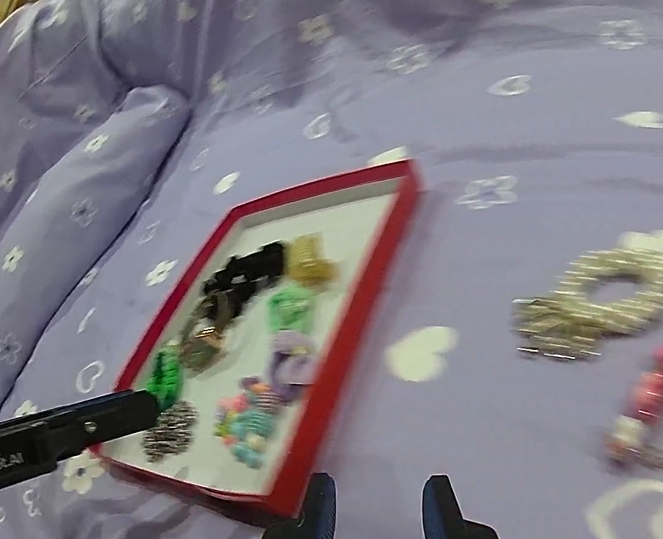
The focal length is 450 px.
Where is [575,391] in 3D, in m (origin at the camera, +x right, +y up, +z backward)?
(0.108, -0.050, -0.170)

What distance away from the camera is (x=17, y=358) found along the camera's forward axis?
551 mm

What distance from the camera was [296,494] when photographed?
190mm

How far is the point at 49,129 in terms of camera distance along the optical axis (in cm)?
78.2

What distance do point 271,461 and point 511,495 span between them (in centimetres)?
13.2

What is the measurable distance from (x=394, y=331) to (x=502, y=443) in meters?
0.100

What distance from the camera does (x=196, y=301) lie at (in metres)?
0.410

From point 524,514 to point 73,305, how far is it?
66.8 cm

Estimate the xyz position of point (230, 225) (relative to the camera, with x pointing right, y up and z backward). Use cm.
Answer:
(-10.8, 5.0, -46.8)

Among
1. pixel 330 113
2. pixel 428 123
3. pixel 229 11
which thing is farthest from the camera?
pixel 229 11

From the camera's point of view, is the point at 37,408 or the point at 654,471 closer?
the point at 654,471

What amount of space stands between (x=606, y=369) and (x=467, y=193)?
19.5 centimetres

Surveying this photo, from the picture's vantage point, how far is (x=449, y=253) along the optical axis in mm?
287

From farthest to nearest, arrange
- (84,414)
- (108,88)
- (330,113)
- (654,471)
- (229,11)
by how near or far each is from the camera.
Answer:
(108,88)
(229,11)
(330,113)
(84,414)
(654,471)

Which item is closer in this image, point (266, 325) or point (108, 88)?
point (266, 325)

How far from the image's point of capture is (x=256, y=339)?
32.3cm

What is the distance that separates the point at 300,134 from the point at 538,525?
51.4 centimetres

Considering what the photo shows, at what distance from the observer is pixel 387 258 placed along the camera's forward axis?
11.81 inches

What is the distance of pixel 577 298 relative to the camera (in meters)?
0.199

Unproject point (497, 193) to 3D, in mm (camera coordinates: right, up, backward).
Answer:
(122, 62, -315)

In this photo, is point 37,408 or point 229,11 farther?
point 229,11

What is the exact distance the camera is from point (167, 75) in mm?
770

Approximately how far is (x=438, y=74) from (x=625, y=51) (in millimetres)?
207
